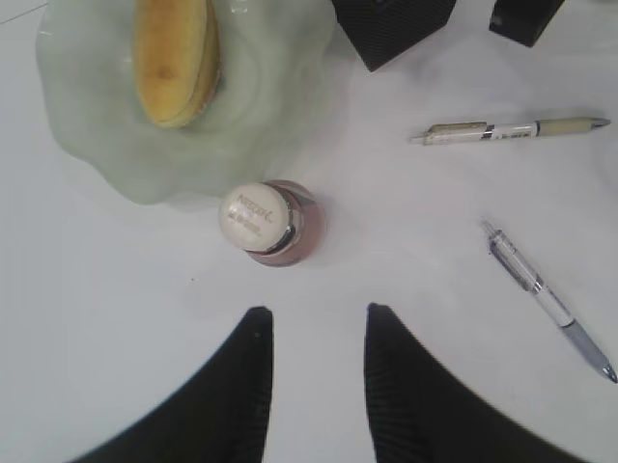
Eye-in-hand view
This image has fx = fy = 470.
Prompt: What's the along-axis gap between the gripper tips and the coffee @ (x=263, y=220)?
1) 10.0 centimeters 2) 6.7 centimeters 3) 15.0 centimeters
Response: 1)

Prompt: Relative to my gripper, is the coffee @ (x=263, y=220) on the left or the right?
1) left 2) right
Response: 1)

